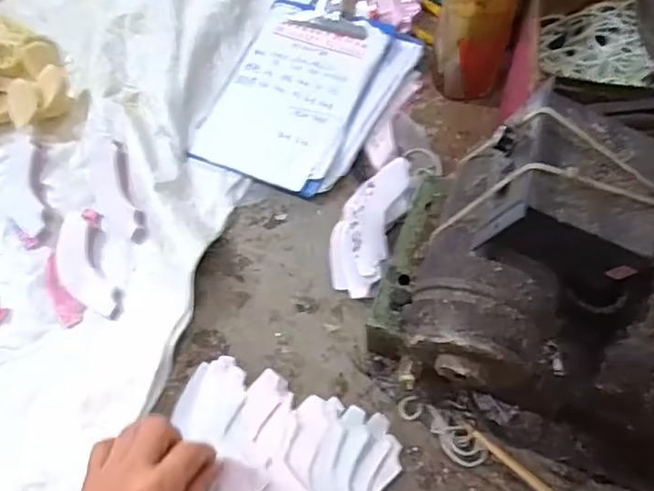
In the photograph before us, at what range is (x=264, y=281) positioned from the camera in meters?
0.552

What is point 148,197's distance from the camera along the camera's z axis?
557 mm

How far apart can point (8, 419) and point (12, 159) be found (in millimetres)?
259

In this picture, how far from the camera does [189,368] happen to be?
52.3 centimetres

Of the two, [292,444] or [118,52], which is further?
[118,52]

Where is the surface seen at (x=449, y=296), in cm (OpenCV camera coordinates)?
(7.6, 3.2, 36.9)

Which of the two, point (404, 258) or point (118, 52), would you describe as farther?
point (118, 52)

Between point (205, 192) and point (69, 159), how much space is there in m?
0.156

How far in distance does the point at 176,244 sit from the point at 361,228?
16.5 centimetres

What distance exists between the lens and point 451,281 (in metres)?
0.373

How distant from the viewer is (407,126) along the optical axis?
0.612 m

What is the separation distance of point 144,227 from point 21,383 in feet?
0.559

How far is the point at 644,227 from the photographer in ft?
1.096

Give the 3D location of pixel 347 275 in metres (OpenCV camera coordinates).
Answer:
(0.018, 0.027, 0.530)

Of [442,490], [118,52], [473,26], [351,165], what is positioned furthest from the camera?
[118,52]

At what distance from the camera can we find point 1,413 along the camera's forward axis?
1.663 ft

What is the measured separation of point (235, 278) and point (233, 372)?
8.9 cm

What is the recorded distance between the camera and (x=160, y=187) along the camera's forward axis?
1.829 feet

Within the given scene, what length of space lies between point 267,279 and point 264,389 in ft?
0.342

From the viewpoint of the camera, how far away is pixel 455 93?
0.611 m

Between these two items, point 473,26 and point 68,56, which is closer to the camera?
point 473,26

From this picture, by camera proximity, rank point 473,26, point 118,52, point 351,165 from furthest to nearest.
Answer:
point 118,52, point 351,165, point 473,26

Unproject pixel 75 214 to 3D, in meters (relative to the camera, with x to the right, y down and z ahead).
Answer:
(-0.245, -0.030, 0.576)
